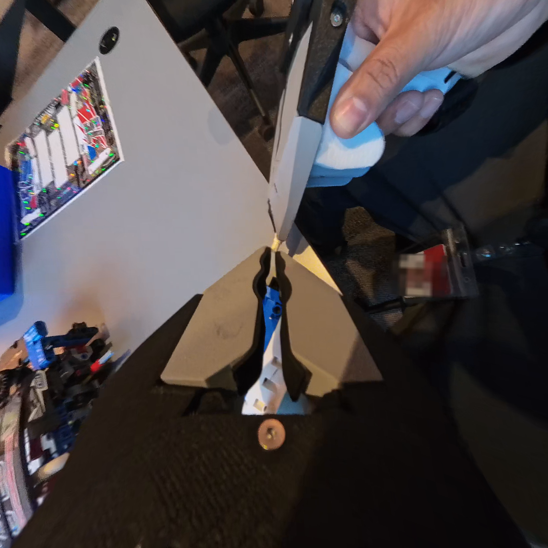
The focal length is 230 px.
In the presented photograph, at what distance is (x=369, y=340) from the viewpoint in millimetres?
76

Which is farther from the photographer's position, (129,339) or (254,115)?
(254,115)

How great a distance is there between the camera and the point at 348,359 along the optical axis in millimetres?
70

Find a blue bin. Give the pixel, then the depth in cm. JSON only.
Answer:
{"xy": [6, 237], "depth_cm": 29.1}

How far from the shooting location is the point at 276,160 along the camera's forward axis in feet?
0.461

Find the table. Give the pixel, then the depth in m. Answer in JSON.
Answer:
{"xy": [163, 207], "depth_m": 0.220}

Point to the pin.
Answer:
(275, 245)

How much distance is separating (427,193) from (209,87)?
132.1 cm

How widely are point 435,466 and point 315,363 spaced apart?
0.106 ft

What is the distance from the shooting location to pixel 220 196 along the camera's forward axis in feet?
0.651

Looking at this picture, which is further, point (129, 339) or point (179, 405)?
point (129, 339)

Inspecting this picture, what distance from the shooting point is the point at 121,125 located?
0.254m

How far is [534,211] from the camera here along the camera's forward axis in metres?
0.187

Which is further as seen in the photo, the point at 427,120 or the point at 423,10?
the point at 427,120

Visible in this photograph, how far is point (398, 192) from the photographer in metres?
0.245

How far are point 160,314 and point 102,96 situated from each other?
0.273 metres

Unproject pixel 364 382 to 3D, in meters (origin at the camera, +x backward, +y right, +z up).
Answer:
(-0.064, 0.025, -0.030)

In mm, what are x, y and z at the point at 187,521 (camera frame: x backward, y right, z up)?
(-39, -15, -42)

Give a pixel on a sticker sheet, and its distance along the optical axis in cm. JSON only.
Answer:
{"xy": [65, 148], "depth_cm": 28.6}

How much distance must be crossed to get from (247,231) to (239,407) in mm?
129

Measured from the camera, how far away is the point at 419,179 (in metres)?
0.228
